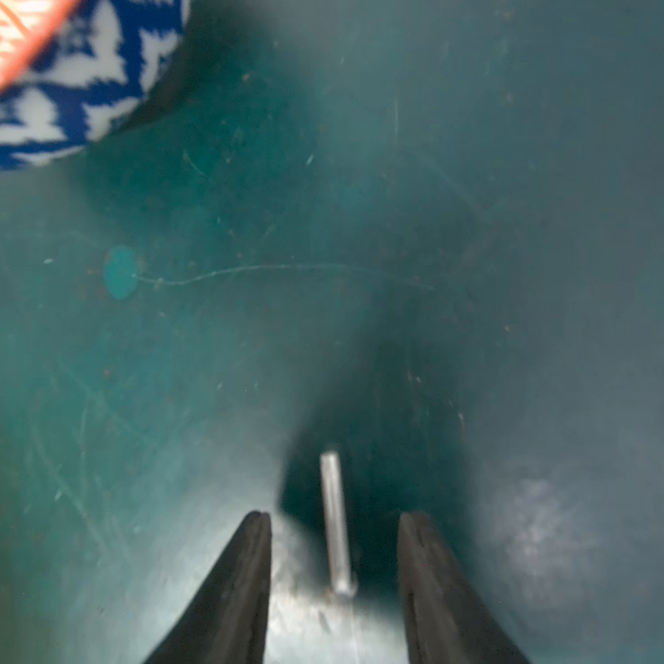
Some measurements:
lateral gap from the gripper to the blue-flowered bowl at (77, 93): 2 inches left.
wrist frame vert delta from the gripper axis to the blue-flowered bowl: 4 inches up.
